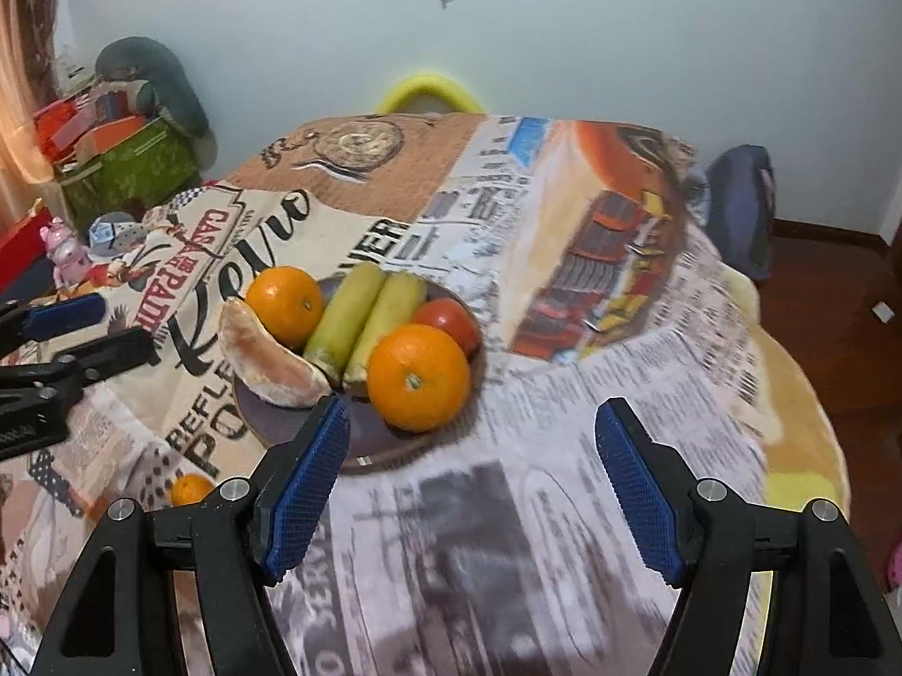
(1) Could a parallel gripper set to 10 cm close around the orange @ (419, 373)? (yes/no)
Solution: yes
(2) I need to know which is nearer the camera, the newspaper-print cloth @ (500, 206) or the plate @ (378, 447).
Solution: the plate
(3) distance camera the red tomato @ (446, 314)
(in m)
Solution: 0.289 m
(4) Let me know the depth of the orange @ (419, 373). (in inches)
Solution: 9.3 in
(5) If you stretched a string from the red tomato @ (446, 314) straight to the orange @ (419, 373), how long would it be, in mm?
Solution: 63 mm
